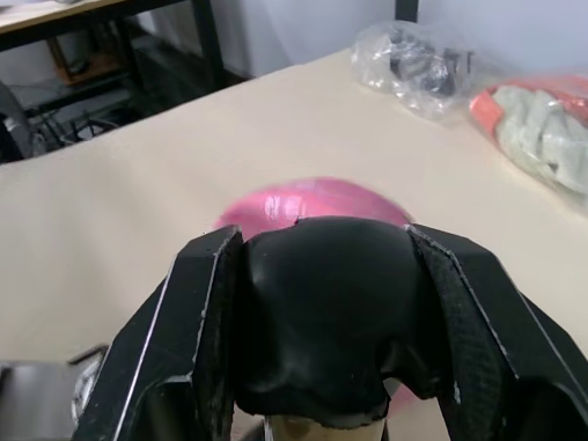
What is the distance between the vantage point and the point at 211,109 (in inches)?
30.19

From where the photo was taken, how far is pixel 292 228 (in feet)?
0.291

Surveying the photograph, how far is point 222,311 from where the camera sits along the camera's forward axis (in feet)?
0.241

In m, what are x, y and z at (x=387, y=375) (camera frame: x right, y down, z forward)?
(0.014, 0.024, 0.071)

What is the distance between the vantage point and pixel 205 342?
2.50 inches

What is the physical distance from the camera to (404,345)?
0.232ft

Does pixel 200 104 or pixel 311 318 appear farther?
pixel 200 104

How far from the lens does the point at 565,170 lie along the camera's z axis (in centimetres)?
46.9

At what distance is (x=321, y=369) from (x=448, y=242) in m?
0.033

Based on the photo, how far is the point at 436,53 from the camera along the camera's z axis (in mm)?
664

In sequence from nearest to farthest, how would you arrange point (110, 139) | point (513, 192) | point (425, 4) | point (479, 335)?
1. point (479, 335)
2. point (513, 192)
3. point (110, 139)
4. point (425, 4)

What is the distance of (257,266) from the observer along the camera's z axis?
0.081m

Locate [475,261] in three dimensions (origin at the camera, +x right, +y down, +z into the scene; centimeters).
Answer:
(2.9, 0.7, 7.4)

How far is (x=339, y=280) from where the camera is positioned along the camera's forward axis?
0.246ft

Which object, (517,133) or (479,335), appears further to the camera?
(517,133)

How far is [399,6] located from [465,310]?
3.456 ft

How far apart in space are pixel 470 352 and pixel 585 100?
59.9cm

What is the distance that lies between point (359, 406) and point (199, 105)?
774 millimetres

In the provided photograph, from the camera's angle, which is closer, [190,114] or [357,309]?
[357,309]

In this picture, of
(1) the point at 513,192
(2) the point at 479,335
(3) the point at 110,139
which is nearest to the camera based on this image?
(2) the point at 479,335

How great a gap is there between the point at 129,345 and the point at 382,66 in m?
0.732

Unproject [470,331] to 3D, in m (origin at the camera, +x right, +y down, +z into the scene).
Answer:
(0.026, 0.016, 0.067)

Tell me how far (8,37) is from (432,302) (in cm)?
140.4
